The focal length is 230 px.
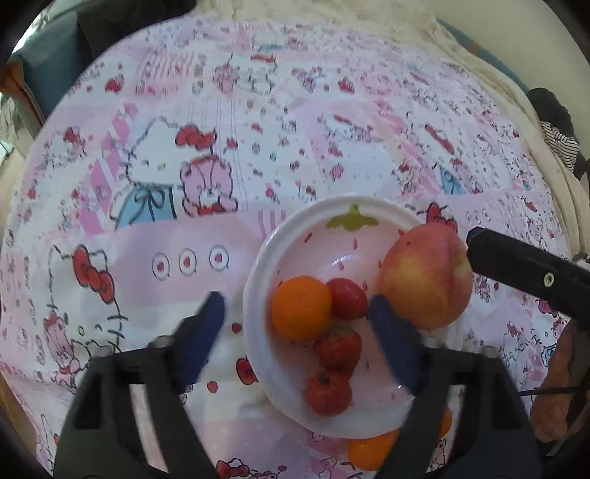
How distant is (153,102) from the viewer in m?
0.191

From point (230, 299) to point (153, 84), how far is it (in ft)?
0.909

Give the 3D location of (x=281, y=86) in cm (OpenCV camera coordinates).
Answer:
(-1.9, -19.6, 24.9)

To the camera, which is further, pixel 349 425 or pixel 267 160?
pixel 267 160

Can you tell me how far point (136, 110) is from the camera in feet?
0.585

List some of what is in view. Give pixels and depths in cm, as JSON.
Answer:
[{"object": "round orange mandarin", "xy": [301, 308], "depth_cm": 13.1}, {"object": "pink cartoon-cat cloth", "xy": [229, 155], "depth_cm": 18.6}, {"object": "white round plate", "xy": [258, 295], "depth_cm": 14.3}]

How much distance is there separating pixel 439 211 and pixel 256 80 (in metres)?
0.276

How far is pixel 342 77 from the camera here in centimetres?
28.3

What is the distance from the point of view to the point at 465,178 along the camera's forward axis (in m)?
0.243

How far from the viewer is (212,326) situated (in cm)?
9.1

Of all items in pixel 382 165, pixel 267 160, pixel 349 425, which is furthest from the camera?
pixel 382 165

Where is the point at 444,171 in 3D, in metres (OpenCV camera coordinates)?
(0.188, -0.082, 0.235)

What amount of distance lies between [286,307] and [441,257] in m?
0.107

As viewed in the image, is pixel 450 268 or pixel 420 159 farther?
pixel 420 159

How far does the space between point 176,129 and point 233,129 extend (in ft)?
0.198

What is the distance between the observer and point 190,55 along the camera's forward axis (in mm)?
242

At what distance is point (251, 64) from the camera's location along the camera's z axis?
26.2cm

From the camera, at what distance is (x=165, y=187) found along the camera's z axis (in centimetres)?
15.0
